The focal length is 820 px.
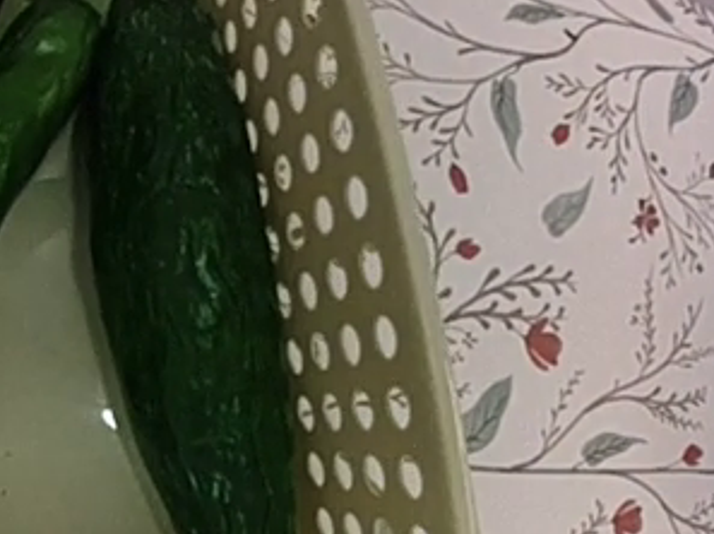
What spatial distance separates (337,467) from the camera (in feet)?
0.645

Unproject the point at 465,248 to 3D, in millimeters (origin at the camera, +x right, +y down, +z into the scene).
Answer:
(35, -6, 268)

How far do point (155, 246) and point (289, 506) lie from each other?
0.234 ft

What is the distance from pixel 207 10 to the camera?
0.213m

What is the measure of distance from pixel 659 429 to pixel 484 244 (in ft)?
0.332

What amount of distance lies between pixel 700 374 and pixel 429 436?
19.3 centimetres

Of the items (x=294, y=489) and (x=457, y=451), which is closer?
(x=457, y=451)

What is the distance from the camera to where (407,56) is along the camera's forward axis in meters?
0.272

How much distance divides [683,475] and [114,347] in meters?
0.221

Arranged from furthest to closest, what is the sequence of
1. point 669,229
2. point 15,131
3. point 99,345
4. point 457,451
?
point 669,229 > point 99,345 > point 15,131 > point 457,451

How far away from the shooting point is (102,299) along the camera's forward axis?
0.192m

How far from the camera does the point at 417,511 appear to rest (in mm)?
165

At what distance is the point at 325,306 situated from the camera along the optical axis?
19.0 cm

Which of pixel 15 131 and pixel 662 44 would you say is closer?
pixel 15 131

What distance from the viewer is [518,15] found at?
298 millimetres

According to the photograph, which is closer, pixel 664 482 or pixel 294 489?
pixel 294 489

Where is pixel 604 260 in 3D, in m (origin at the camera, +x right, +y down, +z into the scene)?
(0.091, -0.002, 0.293)

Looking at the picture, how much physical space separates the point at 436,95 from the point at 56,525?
18.1cm

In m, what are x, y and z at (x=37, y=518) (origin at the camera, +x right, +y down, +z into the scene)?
(-0.081, 0.065, 0.193)

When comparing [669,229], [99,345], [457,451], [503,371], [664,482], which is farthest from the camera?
[669,229]

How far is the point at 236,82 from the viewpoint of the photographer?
0.710 ft

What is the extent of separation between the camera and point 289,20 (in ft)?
0.613

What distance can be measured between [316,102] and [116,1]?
65 mm
